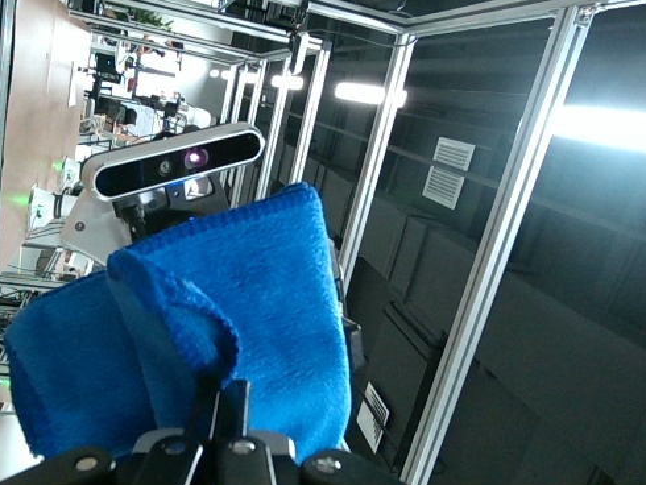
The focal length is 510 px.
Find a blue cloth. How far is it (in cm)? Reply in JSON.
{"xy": [227, 295], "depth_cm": 16.9}
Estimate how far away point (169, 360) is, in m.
0.159
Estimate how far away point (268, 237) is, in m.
0.176
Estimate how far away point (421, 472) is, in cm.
100.5
